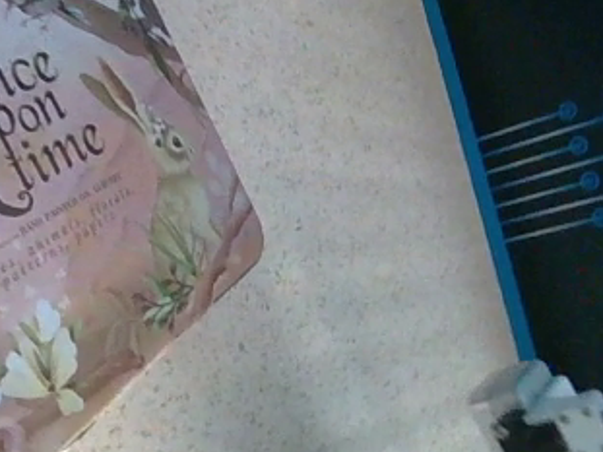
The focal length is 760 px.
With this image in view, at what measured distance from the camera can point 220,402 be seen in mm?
390

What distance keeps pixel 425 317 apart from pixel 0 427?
1.428ft

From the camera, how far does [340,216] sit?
0.534 meters

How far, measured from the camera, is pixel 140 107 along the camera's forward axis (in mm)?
268

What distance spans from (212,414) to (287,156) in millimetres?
184

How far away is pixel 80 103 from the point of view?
0.245 meters

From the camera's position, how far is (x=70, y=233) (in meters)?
0.231

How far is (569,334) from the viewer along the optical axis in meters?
0.769

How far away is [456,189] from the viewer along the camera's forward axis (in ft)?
2.355

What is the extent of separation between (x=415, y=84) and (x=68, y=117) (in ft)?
1.679

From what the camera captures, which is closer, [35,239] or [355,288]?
[35,239]

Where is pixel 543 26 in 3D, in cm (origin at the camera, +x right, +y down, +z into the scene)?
(25.0, -20.7, 78.2)

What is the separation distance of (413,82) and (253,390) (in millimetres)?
389

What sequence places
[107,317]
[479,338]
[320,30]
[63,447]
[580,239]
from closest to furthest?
[63,447]
[107,317]
[320,30]
[479,338]
[580,239]

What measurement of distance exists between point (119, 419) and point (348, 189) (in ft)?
0.880

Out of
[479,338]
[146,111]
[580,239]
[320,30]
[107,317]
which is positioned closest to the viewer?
[107,317]

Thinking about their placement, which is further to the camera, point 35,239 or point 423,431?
point 423,431

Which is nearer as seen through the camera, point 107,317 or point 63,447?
point 63,447

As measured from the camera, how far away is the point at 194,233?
0.276 meters

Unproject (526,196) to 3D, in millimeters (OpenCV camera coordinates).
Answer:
(229, -31, 793)

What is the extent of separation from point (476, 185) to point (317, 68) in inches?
11.07

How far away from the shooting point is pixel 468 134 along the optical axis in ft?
2.626

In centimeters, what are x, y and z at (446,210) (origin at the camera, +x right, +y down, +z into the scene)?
(12.8, -1.5, 68.7)
